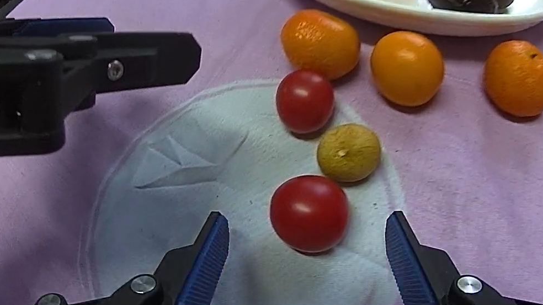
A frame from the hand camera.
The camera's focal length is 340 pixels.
Query: With a dark bar growing down from the image's top, would the red tomato at (305, 100) stay uncovered longer than the yellowish fruit at (349, 153)?
Result: no
Query: To drag a selection box from the center of the yellowish fruit at (349, 153) to the center of the red tomato at (305, 100) in top-origin pixel coordinates, would the y displacement be negative or positive?
Result: negative
